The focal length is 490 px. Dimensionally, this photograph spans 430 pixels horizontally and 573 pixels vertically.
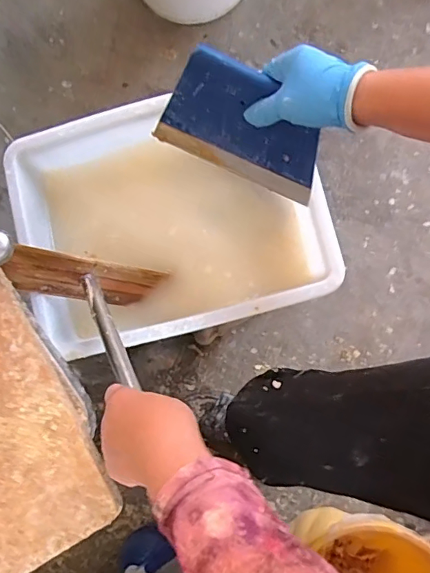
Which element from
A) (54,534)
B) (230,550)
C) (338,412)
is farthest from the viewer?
(338,412)

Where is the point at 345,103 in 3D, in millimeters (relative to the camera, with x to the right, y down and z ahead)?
(110, -155, 419)

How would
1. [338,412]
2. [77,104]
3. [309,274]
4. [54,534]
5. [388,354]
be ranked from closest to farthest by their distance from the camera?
[54,534] < [338,412] < [309,274] < [388,354] < [77,104]

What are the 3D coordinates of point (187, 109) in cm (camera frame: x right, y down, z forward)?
(-3.0, -19.2, 53.6)

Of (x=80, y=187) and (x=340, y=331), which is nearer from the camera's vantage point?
(x=80, y=187)

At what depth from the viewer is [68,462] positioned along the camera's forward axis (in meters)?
0.395

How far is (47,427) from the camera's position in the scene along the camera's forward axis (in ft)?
1.318

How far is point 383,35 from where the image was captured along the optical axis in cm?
100.3

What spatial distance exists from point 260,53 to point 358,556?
0.983 meters

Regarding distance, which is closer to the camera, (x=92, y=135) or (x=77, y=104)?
(x=92, y=135)

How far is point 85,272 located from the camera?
0.573 meters

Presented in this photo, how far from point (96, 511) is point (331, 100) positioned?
15.52 inches

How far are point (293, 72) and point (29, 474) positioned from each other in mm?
423

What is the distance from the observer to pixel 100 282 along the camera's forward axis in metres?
0.590

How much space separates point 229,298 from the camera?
24.91 inches

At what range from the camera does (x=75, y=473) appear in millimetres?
394

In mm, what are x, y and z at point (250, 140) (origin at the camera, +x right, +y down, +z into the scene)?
(38, -159, 537)

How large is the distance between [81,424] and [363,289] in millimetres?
702

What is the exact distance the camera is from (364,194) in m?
1.005

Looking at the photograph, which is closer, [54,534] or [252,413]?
[54,534]

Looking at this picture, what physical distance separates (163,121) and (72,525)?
422 mm

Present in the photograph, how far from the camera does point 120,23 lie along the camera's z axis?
1.106 meters

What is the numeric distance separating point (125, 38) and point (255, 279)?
30.46 inches
